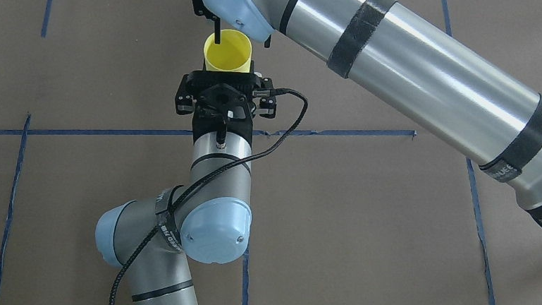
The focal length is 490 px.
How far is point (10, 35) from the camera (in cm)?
97.3
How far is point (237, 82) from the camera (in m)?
0.576
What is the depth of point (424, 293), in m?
0.798
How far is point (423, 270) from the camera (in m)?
0.814
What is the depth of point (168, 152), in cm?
88.6
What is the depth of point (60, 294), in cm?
79.3
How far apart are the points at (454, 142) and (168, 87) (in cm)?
62.5
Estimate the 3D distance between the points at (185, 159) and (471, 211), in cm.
50.7
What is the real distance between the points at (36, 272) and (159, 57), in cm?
45.1
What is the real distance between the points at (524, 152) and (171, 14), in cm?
77.5
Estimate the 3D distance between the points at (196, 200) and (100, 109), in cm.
45.7
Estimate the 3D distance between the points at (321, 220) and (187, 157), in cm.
26.3
